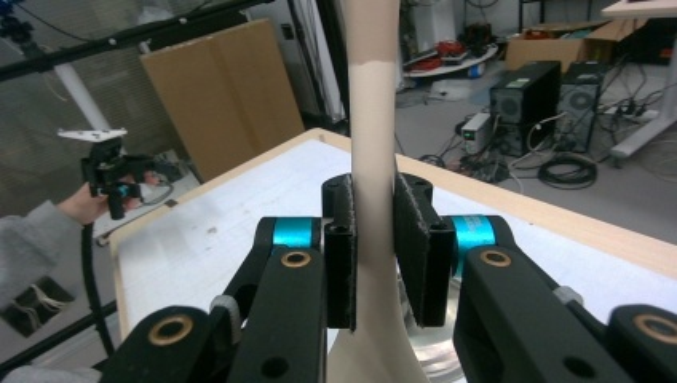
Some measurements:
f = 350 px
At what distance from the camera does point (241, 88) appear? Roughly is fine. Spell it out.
Two hundred six centimetres.
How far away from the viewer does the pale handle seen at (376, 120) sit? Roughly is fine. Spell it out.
Ten centimetres.
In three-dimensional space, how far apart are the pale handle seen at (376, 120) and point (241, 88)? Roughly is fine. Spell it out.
Two hundred fourteen centimetres.
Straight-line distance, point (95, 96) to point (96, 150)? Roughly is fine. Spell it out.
Two hundred eighteen centimetres.
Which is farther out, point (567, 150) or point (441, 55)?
Point (441, 55).
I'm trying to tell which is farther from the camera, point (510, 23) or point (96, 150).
Point (510, 23).
